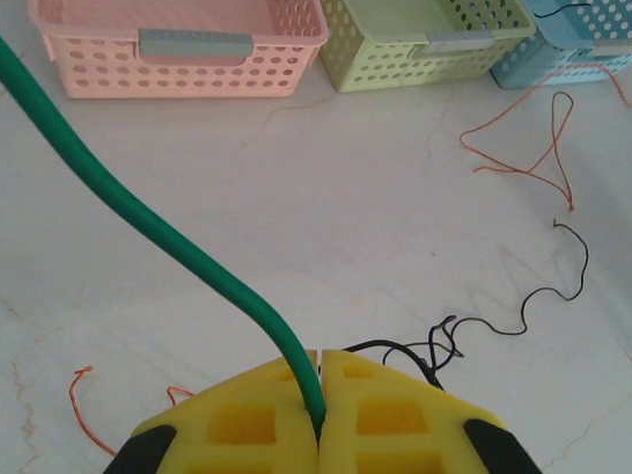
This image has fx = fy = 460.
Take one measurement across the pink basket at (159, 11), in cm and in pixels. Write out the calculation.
True size ≈ 20.7 cm
Opposite edges: (30, 12), (322, 12)
Size in pixels = 322 - 30 = 292 px
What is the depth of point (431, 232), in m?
0.407
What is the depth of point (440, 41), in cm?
39.8
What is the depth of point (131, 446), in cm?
6.0
